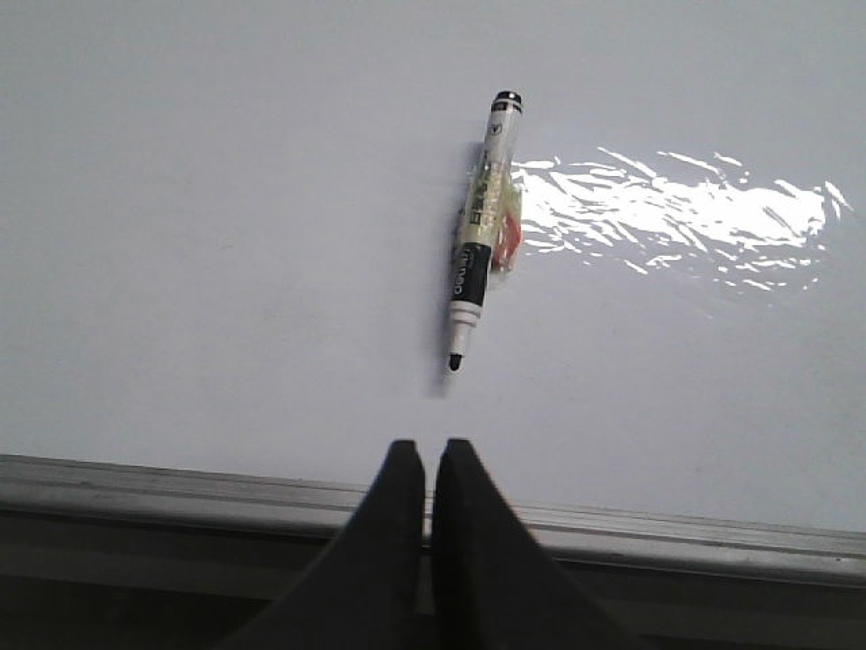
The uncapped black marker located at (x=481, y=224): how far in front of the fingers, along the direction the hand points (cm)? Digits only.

19.5

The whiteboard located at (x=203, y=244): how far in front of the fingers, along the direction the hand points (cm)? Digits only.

20.9

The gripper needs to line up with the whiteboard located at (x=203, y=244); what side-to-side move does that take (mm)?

106 to the left

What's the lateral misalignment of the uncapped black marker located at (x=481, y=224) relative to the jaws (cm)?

2.4 to the right

